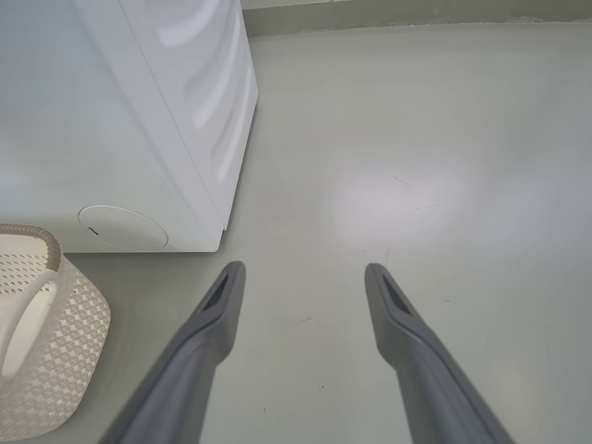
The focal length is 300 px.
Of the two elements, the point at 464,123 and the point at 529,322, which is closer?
the point at 529,322

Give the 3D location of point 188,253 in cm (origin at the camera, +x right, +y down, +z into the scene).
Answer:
(-15.8, 4.6, 44.3)

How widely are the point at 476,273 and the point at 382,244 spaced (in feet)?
0.397

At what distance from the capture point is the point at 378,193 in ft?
1.543

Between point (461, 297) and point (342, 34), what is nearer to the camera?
point (461, 297)

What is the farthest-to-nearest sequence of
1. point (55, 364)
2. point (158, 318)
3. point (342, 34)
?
point (342, 34)
point (158, 318)
point (55, 364)

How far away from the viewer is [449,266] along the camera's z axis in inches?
15.25

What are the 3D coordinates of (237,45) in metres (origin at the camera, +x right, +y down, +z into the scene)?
(-0.096, -0.289, 0.488)

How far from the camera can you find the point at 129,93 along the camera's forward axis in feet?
0.754

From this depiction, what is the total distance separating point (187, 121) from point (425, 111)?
1.503ft

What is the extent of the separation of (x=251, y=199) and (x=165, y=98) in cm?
23.1

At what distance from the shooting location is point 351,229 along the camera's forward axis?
437 mm

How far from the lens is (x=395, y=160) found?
50.9 cm

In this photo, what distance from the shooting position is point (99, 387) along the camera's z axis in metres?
0.346

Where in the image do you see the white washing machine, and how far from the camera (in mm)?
[86, 123], 243 mm

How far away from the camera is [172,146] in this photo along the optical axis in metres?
0.295

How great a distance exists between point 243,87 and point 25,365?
477 millimetres

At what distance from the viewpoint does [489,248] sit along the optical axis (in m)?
0.395
